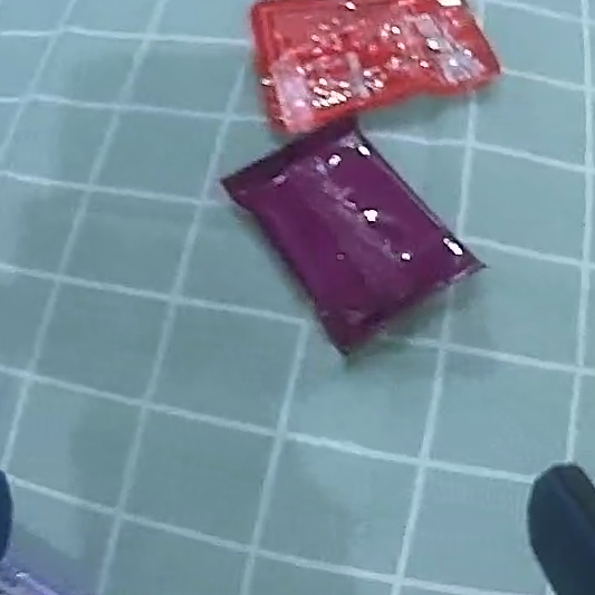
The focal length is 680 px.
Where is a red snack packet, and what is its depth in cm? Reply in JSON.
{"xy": [348, 51], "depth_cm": 25.2}
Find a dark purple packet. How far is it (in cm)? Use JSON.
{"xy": [348, 228], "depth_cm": 22.9}
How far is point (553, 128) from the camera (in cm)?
23.9
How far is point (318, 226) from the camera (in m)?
0.231
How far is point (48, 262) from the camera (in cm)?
24.9
